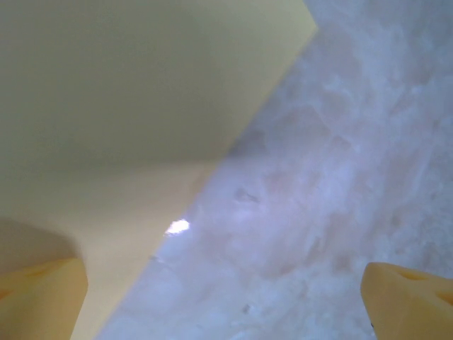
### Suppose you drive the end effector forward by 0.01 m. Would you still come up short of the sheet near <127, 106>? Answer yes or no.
Yes

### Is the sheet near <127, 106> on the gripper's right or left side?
Left

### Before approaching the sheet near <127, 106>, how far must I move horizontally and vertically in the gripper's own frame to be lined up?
Left: 0.032 m, then up: 0.051 m

